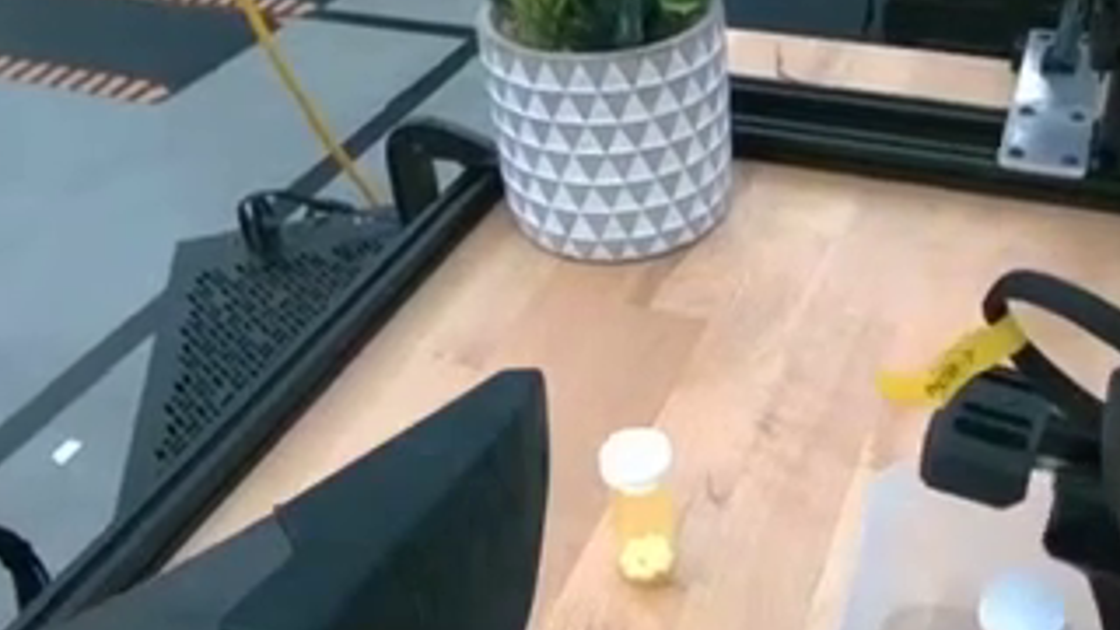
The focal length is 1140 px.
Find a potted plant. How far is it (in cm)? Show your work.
Location: (600, 22)
Edges: (489, 78), (727, 62)
Size in the image = √((727 - 489)² + (78 - 62)²) = 239 px
Actual size ≈ 12.2 cm
Depth = focal length × actual size / size in the image = 1140 × 12.2 / 239 = 58.2 cm
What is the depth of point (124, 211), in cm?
224.9
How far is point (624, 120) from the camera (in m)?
0.568
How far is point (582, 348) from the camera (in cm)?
56.0
